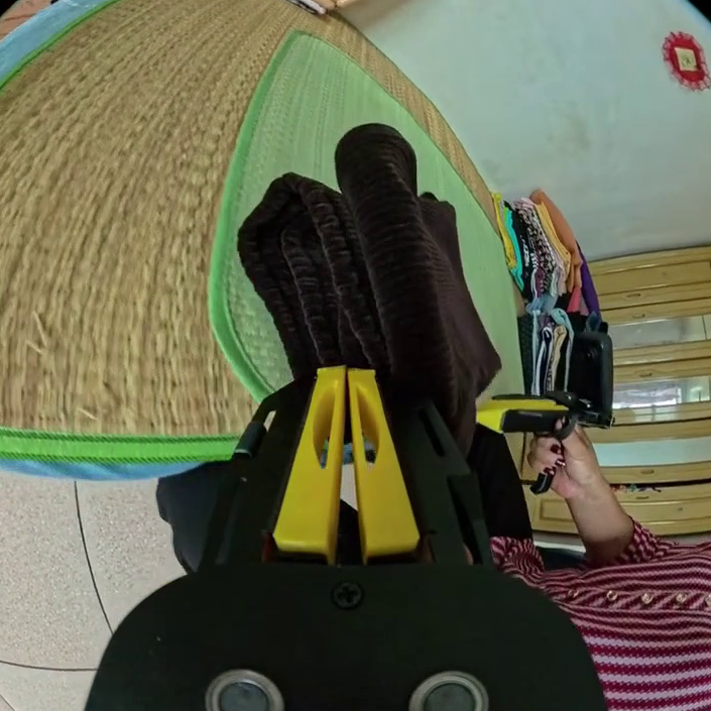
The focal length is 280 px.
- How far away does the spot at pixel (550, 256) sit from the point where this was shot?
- Depth: 0.950 meters.
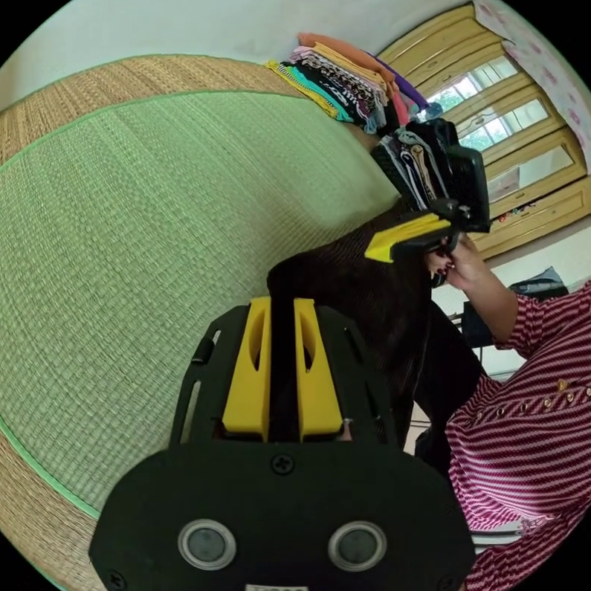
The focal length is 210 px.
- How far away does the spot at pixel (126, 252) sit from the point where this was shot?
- Depth: 0.162 meters.
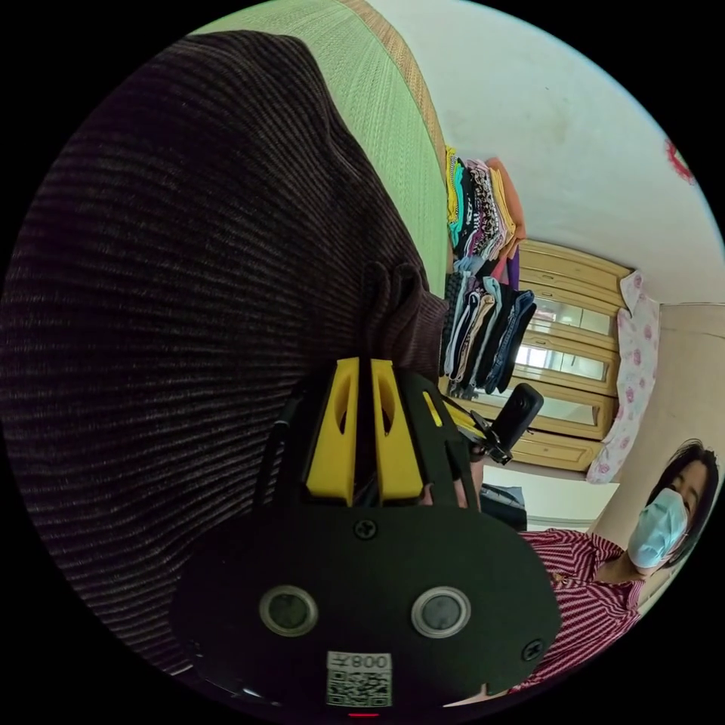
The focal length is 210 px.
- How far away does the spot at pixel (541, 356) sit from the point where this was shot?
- Depth: 1.286 meters.
